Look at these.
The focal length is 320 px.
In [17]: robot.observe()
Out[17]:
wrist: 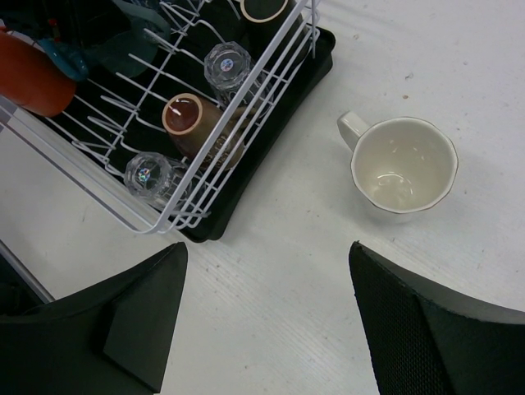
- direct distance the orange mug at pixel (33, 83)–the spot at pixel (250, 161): 308mm
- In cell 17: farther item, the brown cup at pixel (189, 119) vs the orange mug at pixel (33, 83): the orange mug
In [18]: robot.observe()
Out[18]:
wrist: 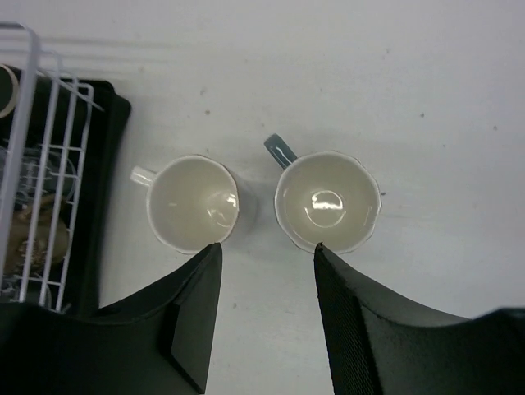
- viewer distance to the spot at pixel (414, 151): 347mm
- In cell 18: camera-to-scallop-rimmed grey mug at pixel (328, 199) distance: 358mm
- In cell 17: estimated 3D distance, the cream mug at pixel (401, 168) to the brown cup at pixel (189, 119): 219mm
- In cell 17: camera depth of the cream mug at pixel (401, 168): 338mm
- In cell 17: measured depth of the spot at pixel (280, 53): 330mm
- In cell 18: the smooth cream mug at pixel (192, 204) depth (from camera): 341mm
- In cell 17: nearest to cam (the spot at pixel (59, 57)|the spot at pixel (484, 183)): the spot at pixel (484, 183)
